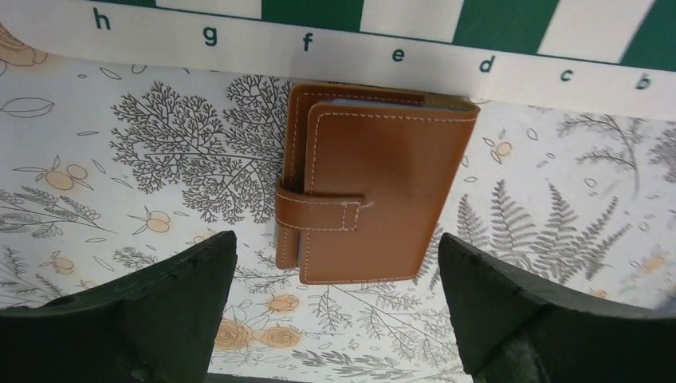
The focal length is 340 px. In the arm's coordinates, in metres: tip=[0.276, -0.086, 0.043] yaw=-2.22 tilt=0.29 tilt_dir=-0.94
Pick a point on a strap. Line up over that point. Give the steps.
Strap: pixel (316, 213)
Going straight down, the gripper lands at: (332, 220)
Gap right in the image: about -0.007 m
Gap up in the image: about 0.005 m
Image right, in the arm's axes = (cos(yaw), sin(yaw)) = (cos(-2.22), sin(-2.22)) = (-0.605, -0.797)
Image up, in the arm's axes = (-sin(yaw), cos(yaw)) = (0.797, -0.605)
Move = gap right * image right + gap up * image up = -0.007 * (-0.605, -0.797) + 0.005 * (0.797, -0.605) = (0.008, 0.003) m
Target = tip + move = (0.276, -0.086) + (0.008, 0.003) = (0.284, -0.083) m
Distance to move = sqrt(0.008^2 + 0.003^2) = 0.009 m
Already lined up (within 0.02 m)? 0.009 < 0.02, so yes
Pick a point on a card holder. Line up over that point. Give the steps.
Card holder: pixel (376, 139)
Going straight down, the gripper lands at: (332, 220)
Gap right in the image: about 0.018 m
Gap up in the image: about 0.040 m
Image right, in the arm's axes = (cos(yaw), sin(yaw)) = (cos(-2.22), sin(-2.22)) = (-0.605, -0.797)
Image up, in the arm's axes = (-sin(yaw), cos(yaw)) = (0.797, -0.605)
Move = gap right * image right + gap up * image up = 0.018 * (-0.605, -0.797) + 0.040 * (0.797, -0.605) = (0.021, -0.039) m
Target = tip + move = (0.276, -0.086) + (0.021, -0.039) = (0.297, -0.125) m
Distance to move = sqrt(0.021^2 + (-0.039)^2) = 0.044 m
Already lined up (within 0.02 m)? 0.044 >= 0.02, so no
